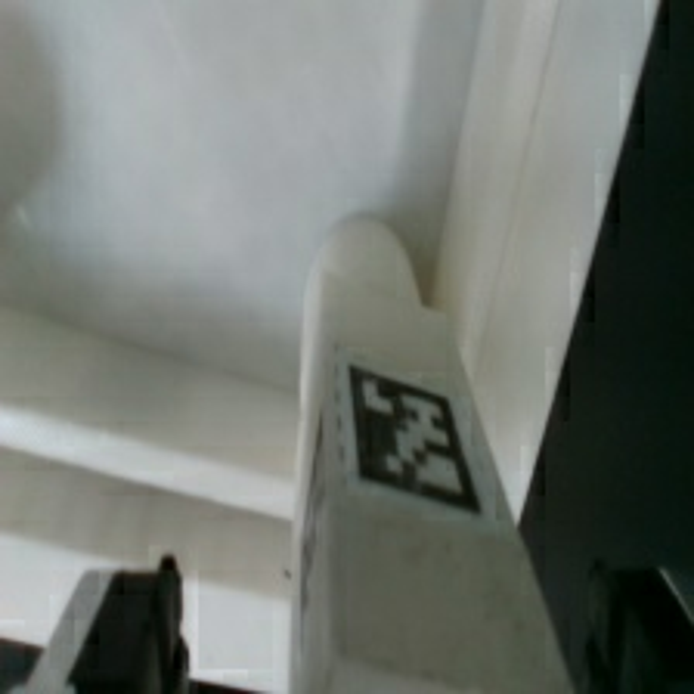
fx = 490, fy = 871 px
Prompt: Verify: the spot at pixel (410, 206) has smaller depth from the camera than the tray wall at pixel (528, 187). Return a boolean.
Response: False

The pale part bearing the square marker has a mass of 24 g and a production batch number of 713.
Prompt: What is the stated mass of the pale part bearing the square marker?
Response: 24 g

Prompt: Checking: how far is the spot at pixel (608, 357) from my camera right now (meters)? Digits only.
Response: 0.155

Prompt: The tray wall at pixel (528, 187) to the spot at pixel (66, 317), how far (meters)? Digits only.
Response: 0.120

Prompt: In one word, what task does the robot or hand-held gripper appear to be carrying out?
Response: Assembly

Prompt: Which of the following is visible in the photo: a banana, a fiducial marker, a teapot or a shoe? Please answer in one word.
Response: Marker

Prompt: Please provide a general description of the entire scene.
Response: A pale, elongated part with a rounded far end and a black-and-white square marker stands near the inner corner of a white, raised-edged structure. Dark gripper fingers are visible at the lower left and lower right. A very dark area occupies the right side of the view.

